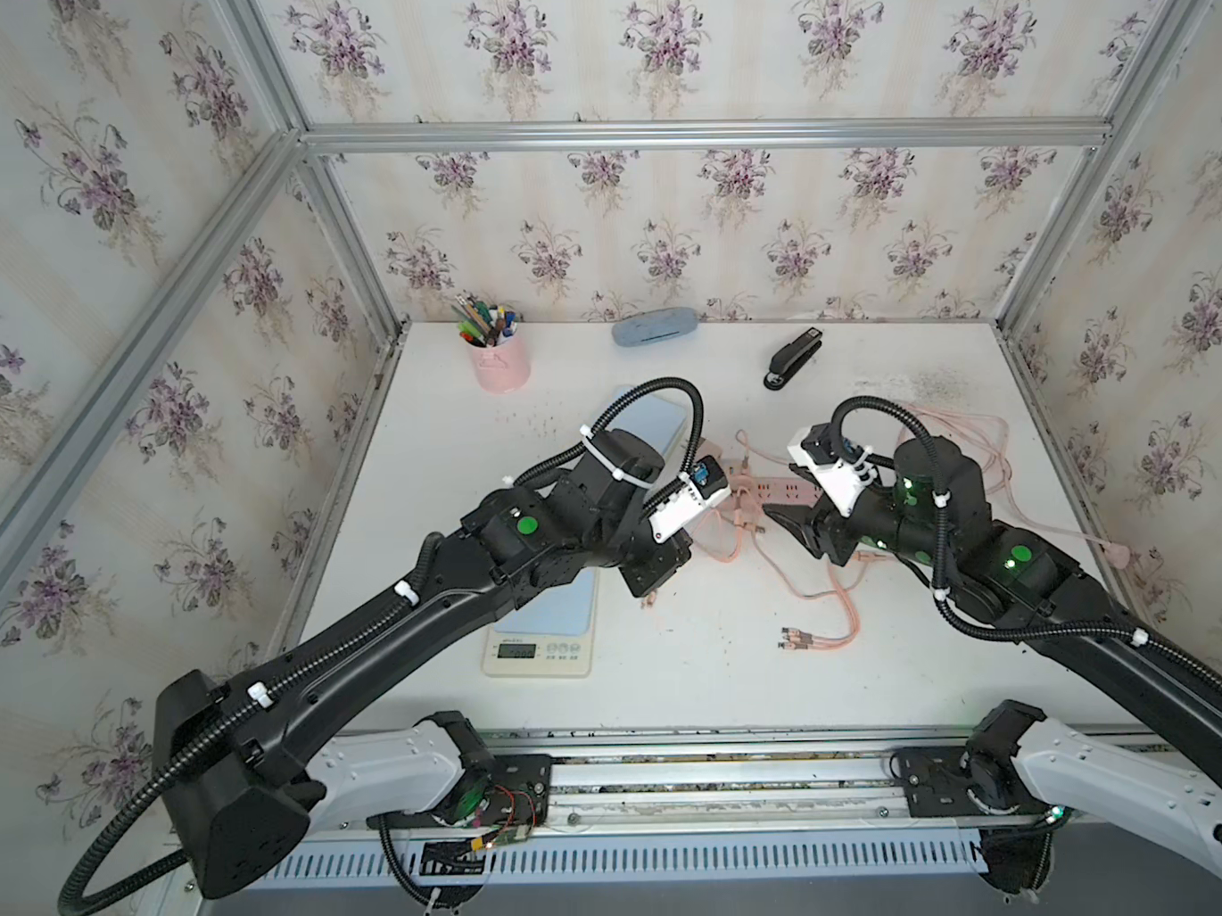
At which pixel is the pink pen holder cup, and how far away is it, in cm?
(505, 367), 105.5 cm
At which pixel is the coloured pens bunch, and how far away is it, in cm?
(485, 326), 107.5 cm
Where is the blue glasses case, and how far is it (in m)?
(655, 325), 1.181 m
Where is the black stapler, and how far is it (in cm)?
(787, 361), 110.4 cm
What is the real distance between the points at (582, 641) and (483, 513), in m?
0.40
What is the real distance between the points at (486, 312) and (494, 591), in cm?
68.8
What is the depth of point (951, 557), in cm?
55.5
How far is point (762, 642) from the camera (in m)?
0.85
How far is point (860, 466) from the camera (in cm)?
60.7
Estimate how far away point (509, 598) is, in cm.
48.7
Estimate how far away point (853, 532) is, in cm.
64.3
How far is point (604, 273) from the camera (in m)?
1.18
